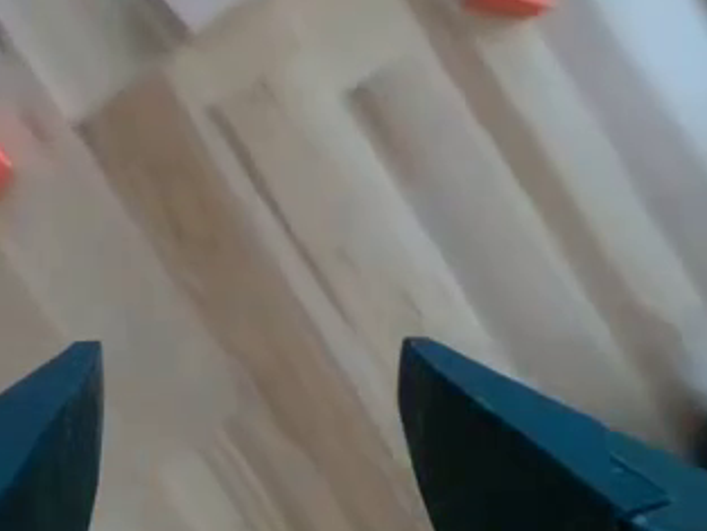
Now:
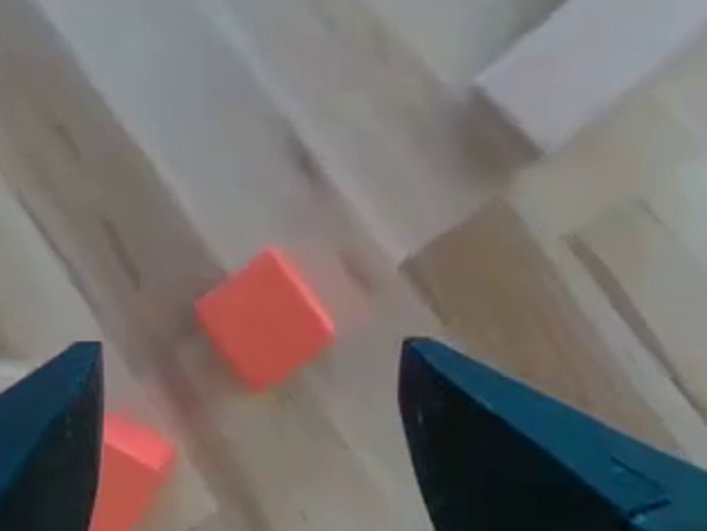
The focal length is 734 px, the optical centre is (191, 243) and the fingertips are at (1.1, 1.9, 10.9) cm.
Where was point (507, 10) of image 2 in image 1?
out of view
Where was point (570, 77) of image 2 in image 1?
out of view
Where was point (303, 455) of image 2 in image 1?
out of view
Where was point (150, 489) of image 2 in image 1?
out of view
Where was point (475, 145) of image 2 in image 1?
[138, 23]
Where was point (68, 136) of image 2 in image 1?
out of view
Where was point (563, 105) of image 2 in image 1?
out of view
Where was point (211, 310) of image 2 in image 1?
out of view
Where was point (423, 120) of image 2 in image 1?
out of view
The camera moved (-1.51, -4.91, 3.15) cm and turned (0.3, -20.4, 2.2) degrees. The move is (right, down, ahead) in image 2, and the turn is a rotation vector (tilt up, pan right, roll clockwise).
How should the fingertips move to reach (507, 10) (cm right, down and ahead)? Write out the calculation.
In image 1: out of view, so can't triangulate
Depth by eye ≈ 22.5 cm
Right of the camera = (x - centre x) * depth / focal length = (507 - 191) * 22.5 / 734 = 9.7 cm
Down from the camera = (y - centre y) * depth / focal length = (10 - 243) * 22.5 / 734 = -7.1 cm
Offset = (right, down, depth) - fingertips = (9.7, -7.1, 22.5) - (1.1, 1.9, 10.9) = (8.6, -9.0, 11.6) cm
Between the fingers? no
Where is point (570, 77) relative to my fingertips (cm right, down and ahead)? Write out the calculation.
In image 1: out of view, so can't triangulate
Depth by eye ≈ 20.6 cm
Right of the camera = (x - centre x) * depth / focal length = (570 - 191) * 20.6 / 734 = 10.6 cm
Down from the camera = (y - centre y) * depth / focal length = (77 - 243) * 20.6 / 734 = -4.7 cm
Offset = (right, down, depth) - fingertips = (10.6, -4.7, 20.6) - (1.1, 1.9, 10.9) = (9.5, -6.6, 9.7) cm
Between the fingers? no
